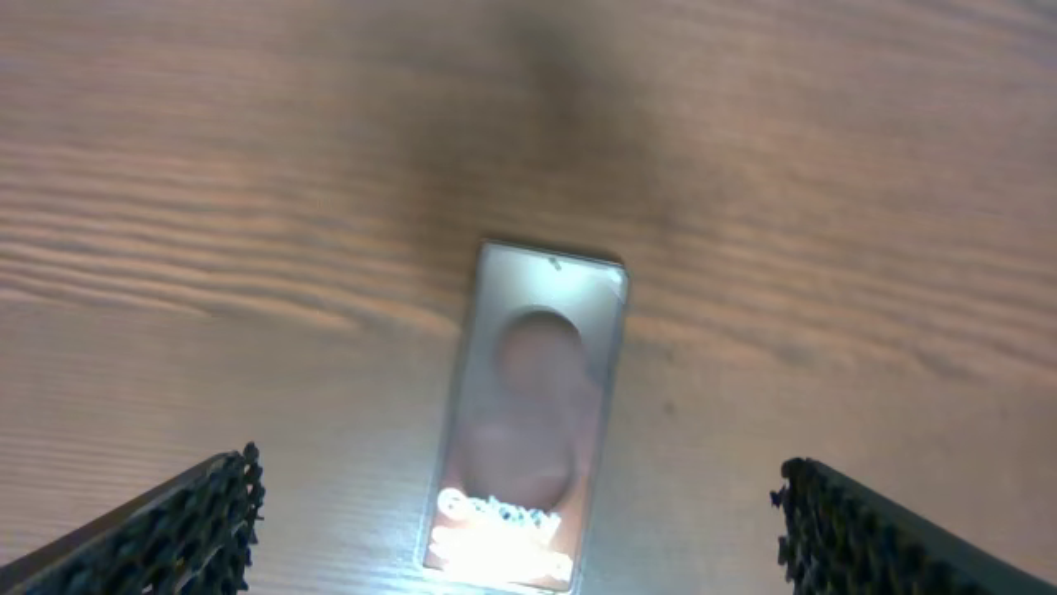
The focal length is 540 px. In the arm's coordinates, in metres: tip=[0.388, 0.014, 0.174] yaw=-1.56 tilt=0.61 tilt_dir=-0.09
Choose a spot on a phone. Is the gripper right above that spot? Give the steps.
Phone: at (545, 324)
Going straight down, the gripper lands at: (505, 418)
Offset right in the image: about 0.020 m
Offset up in the image: about 0.047 m
Image right, in the arm's axes = (cos(yaw), sin(yaw)) = (cos(-1.56), sin(-1.56)) = (0.011, -1.000)
Image up, in the arm's axes = (-sin(yaw), cos(yaw)) = (1.000, 0.011)
Move = offset right * image right + offset up * image up = 0.020 * (0.011, -1.000) + 0.047 * (1.000, 0.011) = (0.047, -0.019) m
Target = tip + move = (0.388, 0.014) + (0.047, -0.019) = (0.435, -0.005) m
Distance to move = sqrt(0.047^2 + (-0.019)^2) = 0.051 m
Lined up (within 0.02 m)? 0.051 >= 0.02, so no
